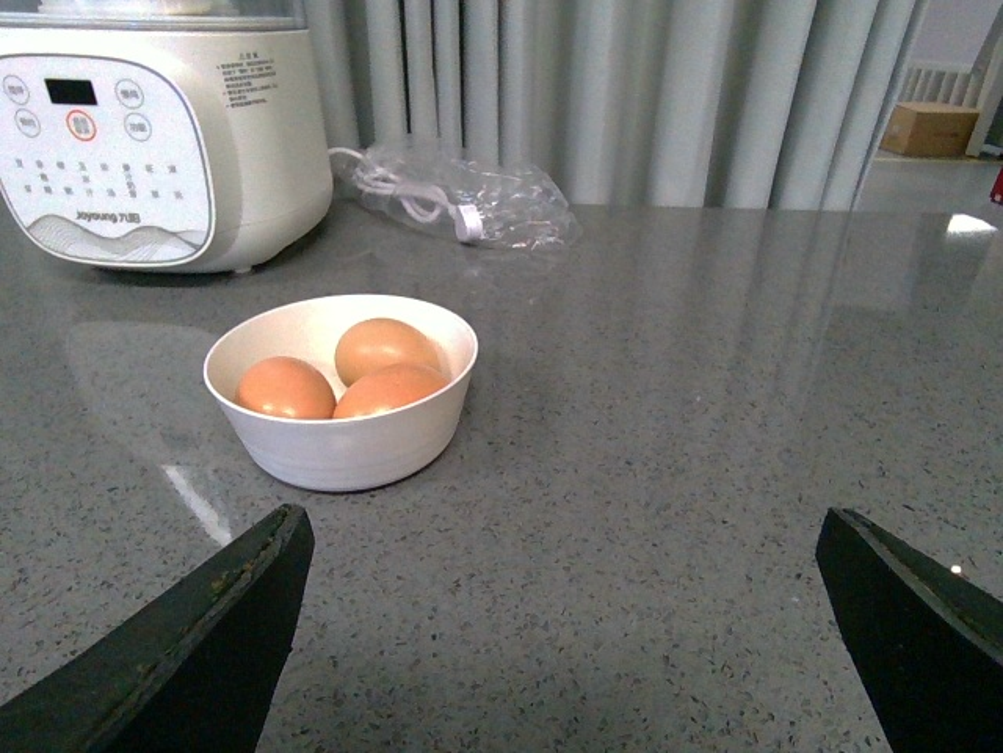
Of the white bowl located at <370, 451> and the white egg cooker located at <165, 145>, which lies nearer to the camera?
The white bowl
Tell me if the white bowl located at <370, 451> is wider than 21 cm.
No
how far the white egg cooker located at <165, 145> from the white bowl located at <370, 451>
28.0 cm
